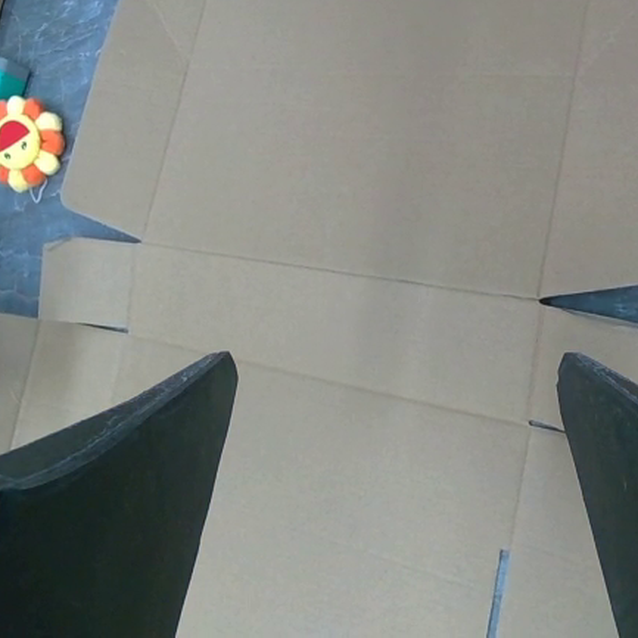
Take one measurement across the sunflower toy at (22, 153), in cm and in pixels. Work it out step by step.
Physical span ≈ 6.6 cm
Edge pixels: (22, 97), (22, 190)
Span in pixels = 190 − 97 = 93 px
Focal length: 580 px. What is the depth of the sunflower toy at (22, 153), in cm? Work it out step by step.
Depth = focal length × physical span / span in pixels = 580 × 6.6 / 93 = 41.2 cm
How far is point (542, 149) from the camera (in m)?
0.292
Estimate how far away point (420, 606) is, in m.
0.279
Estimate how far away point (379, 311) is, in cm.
30.9
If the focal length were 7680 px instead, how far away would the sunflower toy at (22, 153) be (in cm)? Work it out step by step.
Depth = focal length × physical span / span in pixels = 7680 × 6.6 / 93 = 545.0 cm
